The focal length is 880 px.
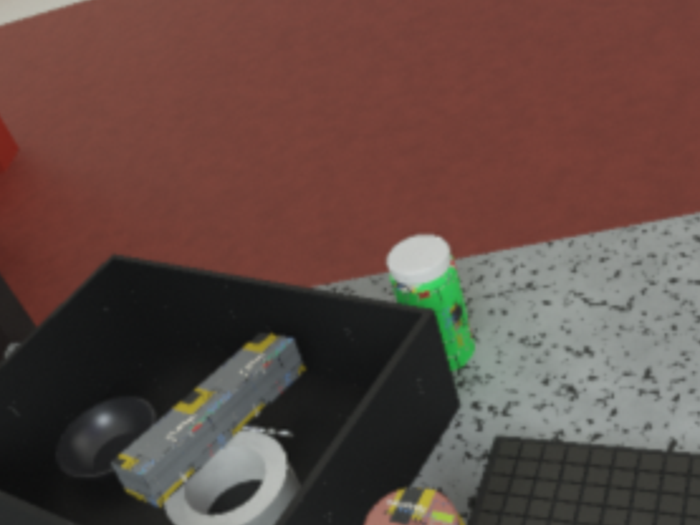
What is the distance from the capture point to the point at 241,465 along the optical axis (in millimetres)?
787

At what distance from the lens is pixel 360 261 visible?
2.44 meters

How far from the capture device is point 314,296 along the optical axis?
0.80 metres

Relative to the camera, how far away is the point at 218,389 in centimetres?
76.6

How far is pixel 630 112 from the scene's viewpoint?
2653 millimetres

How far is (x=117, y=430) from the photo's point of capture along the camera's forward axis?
2.941 feet
